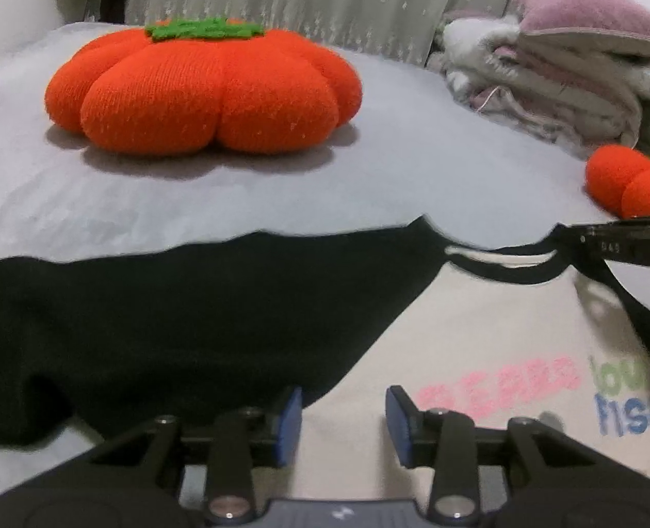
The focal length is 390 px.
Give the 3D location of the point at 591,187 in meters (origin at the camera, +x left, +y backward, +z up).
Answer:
(-0.458, -0.546, 0.146)

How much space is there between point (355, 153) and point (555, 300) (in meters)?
0.266

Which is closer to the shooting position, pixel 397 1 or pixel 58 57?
pixel 58 57

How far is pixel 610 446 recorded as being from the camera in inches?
6.91

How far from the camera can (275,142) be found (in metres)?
0.346

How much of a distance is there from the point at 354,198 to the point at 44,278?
254mm

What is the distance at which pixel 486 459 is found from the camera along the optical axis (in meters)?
0.086

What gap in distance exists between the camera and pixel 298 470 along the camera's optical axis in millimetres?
141

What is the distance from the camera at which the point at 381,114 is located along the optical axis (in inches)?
23.13

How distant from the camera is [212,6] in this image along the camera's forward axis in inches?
72.71

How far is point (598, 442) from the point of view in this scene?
17.8 centimetres

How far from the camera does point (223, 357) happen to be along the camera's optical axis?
177 millimetres

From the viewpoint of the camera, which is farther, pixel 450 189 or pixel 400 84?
pixel 400 84

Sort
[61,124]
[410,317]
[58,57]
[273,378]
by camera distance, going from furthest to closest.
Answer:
[58,57] → [61,124] → [410,317] → [273,378]

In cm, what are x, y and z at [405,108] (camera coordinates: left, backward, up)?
(-14.2, -65.6, 28.6)

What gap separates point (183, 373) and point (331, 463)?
0.077 metres

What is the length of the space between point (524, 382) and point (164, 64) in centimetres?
38.1

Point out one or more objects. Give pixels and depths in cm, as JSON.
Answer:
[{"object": "cream T-shirt", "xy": [475, 331], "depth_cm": 23.3}, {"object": "large orange pumpkin cushion", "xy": [201, 89], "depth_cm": 29.9}]
